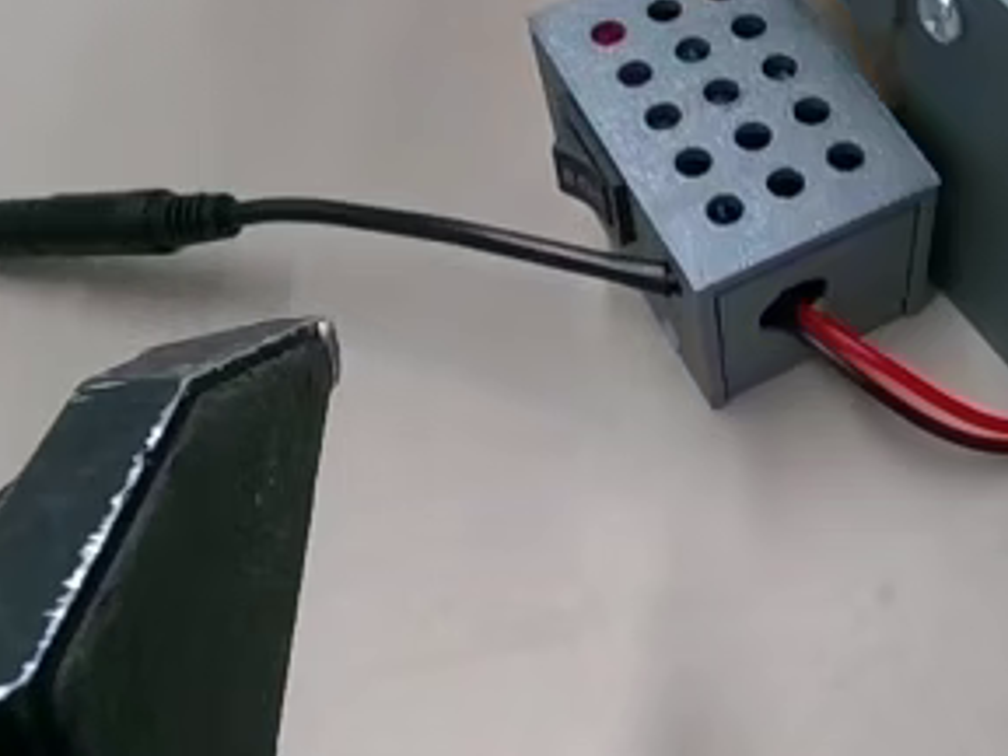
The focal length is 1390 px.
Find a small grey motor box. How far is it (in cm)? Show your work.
Position in the image: (733, 173)
Endpoints: (613, 238), (856, 72)
Span in the image = √((856 - 613)² + (238 - 72)²) = 294 px
True span ≈ 4.3 cm
Depth = focal length · true span / span in the image = 1390 · 4.3 / 294 = 20.3 cm
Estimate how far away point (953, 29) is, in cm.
17.5
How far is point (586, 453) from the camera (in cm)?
20.6
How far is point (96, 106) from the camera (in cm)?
24.9
